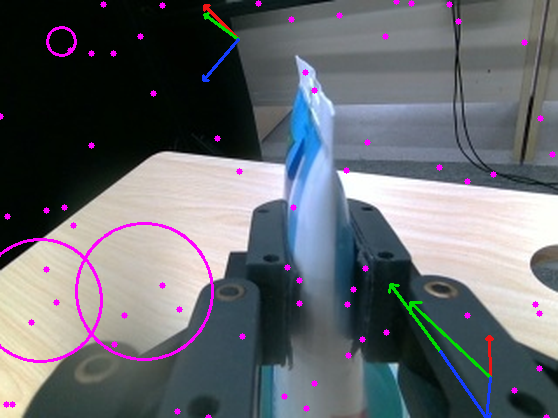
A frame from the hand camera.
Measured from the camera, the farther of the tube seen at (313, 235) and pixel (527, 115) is pixel (527, 115).
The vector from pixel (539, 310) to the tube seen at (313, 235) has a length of 247 millimetres.
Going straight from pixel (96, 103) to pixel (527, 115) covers 1514 millimetres.
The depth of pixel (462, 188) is 371 millimetres.
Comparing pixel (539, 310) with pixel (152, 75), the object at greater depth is pixel (152, 75).
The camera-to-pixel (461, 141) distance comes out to 1499 millimetres.
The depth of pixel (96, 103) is 1337 millimetres.
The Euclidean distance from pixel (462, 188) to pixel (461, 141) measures 1275 millimetres.
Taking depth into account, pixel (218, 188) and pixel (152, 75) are 1128 millimetres apart.
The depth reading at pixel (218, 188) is 484 millimetres.
